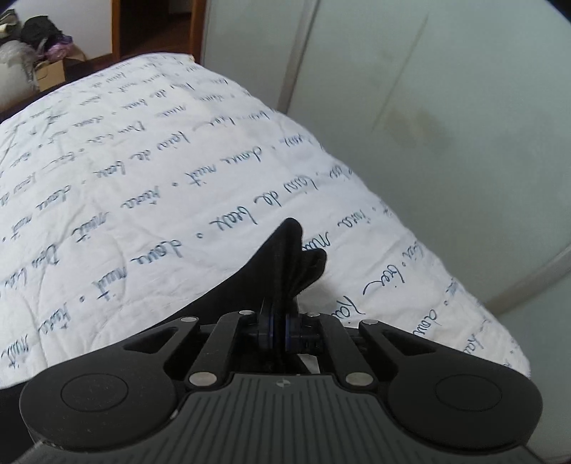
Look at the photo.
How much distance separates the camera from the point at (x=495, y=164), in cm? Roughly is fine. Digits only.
33
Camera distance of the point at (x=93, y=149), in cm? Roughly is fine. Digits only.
24
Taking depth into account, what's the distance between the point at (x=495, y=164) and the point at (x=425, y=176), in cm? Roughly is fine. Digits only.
16
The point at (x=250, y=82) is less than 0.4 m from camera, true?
No
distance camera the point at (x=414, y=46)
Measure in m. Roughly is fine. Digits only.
0.35
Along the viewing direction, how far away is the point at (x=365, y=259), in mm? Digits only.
240
